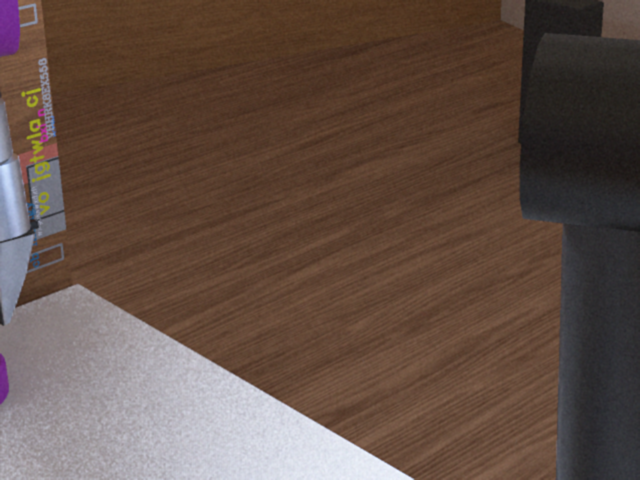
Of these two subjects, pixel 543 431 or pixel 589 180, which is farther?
pixel 543 431

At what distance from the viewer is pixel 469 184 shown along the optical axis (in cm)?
349.0

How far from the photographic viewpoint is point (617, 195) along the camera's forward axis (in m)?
0.614

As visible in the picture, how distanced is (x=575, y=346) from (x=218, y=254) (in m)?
2.458

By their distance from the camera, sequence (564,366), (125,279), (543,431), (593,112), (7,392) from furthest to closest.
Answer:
1. (125,279)
2. (543,431)
3. (7,392)
4. (564,366)
5. (593,112)

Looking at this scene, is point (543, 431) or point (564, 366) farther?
point (543, 431)

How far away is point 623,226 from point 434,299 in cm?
229.0

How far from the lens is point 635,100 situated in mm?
603

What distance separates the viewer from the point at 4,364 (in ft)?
4.243

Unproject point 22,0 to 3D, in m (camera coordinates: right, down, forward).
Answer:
(-0.311, -0.250, 1.392)

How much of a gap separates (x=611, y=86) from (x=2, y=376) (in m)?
0.826

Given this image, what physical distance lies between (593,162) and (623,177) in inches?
0.59

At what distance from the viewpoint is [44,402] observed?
1.290m

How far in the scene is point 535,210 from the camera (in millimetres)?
640

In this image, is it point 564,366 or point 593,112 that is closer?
point 593,112

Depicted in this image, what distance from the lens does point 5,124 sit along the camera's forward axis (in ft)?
2.921

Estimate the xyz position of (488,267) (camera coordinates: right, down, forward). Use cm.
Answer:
(38.6, 6.3, 305.2)

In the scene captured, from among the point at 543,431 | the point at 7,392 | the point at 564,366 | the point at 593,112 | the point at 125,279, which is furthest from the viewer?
the point at 125,279

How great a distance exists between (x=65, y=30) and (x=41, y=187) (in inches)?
108.83

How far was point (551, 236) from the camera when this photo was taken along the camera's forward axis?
10.483 ft

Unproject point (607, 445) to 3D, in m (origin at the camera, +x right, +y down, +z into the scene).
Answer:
(0.158, 0.113, 0.735)

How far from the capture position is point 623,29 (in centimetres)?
423.4

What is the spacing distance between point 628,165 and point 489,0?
430.6cm
